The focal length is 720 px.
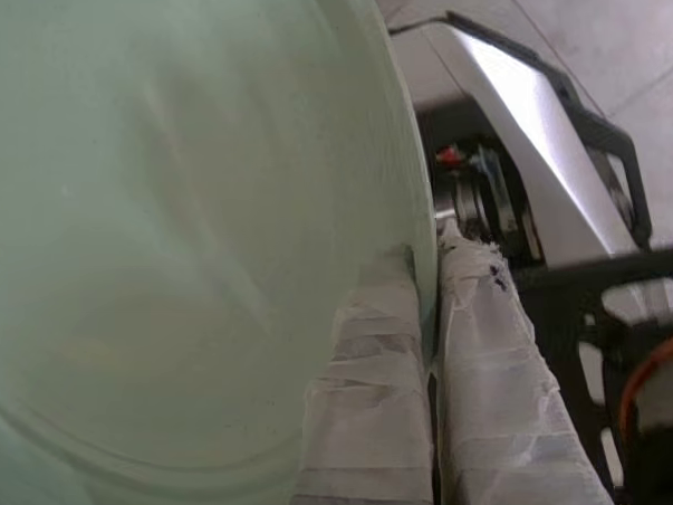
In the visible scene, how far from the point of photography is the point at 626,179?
2.872 feet

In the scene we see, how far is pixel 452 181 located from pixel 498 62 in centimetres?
19.0

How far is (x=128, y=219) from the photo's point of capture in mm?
201

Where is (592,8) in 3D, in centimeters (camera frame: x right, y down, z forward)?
(36.1, -34.3, 101.3)

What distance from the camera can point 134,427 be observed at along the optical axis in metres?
0.21

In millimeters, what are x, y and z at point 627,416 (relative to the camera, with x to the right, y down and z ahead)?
(123, 69, 292)

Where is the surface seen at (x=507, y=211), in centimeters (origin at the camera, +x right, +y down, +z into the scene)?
(23.1, -5.5, 95.8)

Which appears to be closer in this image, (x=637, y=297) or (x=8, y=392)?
(x=8, y=392)

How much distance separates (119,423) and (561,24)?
3.235 ft

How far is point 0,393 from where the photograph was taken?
0.21 meters

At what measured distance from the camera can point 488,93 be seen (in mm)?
864

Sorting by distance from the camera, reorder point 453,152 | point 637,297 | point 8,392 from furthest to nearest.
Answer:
point 453,152 → point 637,297 → point 8,392

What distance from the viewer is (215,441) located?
0.20 metres

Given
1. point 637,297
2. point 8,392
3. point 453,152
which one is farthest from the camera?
point 453,152

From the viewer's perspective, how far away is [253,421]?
0.19 meters

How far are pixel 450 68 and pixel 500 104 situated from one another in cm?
7.4

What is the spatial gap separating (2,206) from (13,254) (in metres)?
0.01

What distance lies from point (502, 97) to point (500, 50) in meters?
0.05

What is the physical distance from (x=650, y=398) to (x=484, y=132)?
658mm

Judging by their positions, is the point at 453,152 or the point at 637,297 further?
the point at 453,152

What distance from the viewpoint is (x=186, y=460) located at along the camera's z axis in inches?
7.90

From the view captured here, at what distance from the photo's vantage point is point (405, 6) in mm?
1101
